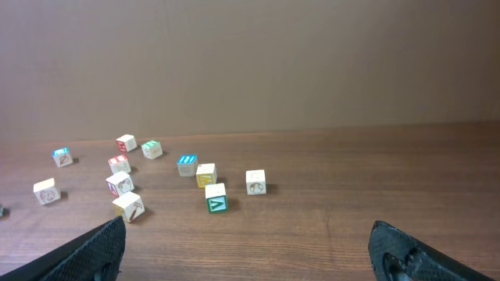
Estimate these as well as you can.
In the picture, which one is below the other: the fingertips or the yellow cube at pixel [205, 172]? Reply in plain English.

The fingertips appear below the yellow cube at pixel [205, 172] in the picture.

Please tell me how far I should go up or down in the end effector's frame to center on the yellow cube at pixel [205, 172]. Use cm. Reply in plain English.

The TCP, moving up or down in the gripper frame to center on the yellow cube at pixel [205, 172], needs to go 16 centimeters down.

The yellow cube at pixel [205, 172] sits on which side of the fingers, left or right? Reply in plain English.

To line up with the yellow cube at pixel [205, 172], the gripper must shift left.

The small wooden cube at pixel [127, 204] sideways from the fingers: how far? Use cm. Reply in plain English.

The off-center distance of the small wooden cube at pixel [127, 204] from the gripper centerline is 18 centimeters left.

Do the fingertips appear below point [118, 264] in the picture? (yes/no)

No.

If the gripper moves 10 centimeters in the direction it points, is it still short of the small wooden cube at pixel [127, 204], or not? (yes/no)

Yes

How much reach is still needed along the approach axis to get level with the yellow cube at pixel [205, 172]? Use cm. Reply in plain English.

The gripper's remaining advance to be level with the yellow cube at pixel [205, 172] is 30 centimeters.

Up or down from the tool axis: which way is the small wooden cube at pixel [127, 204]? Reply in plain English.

In gripper coordinates, the vertical direction toward the small wooden cube at pixel [127, 204] is down.

